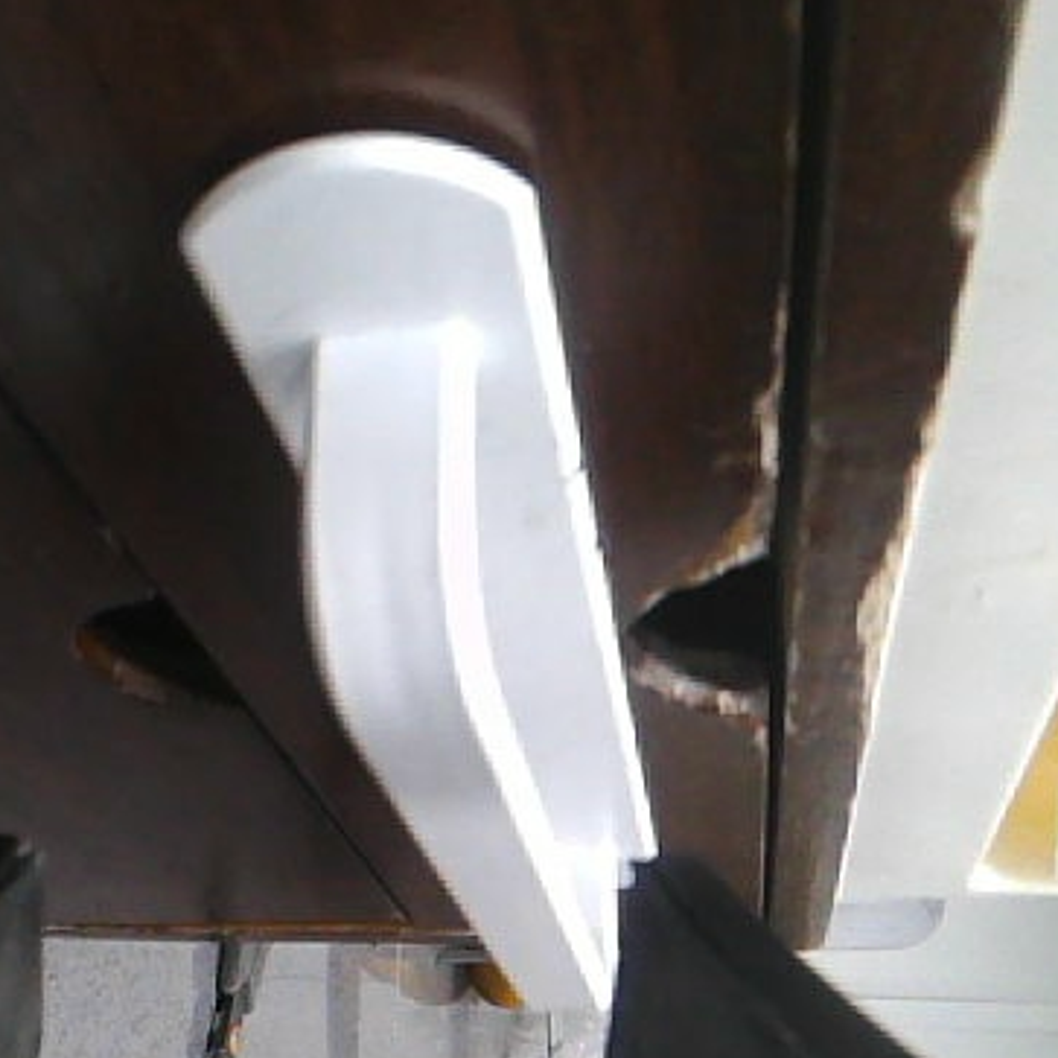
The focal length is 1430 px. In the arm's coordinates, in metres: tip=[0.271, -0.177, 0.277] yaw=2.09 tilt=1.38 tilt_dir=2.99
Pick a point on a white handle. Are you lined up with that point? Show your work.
White handle: pixel (432, 485)
Where the gripper would land if it went straight down: left of the picture
Offset right in the picture ≈ -0.011 m (as if seen from straight overhead; perspective puts the point's pixel right of the landing spot)
Offset up in the picture ≈ 0.036 m
Picture right, in the arm's axes = (cos(yaw), sin(yaw)) = (cos(2.09), sin(2.09)) = (-0.496, 0.868)
Picture up, in the arm's axes = (-sin(yaw), cos(yaw)) = (-0.868, -0.496)
Move = offset right * picture right + offset up * picture up = -0.011 * (-0.496, 0.868) + 0.036 * (-0.868, -0.496) = (-0.026, -0.027) m
Target = tip + move = (0.271, -0.177) + (-0.026, -0.027) = (0.245, -0.204) m
Distance to move = sqrt((-0.026)^2 + (-0.027)^2) = 0.037 m
Lined up (within 0.02 m)? 0.037 >= 0.02, so no
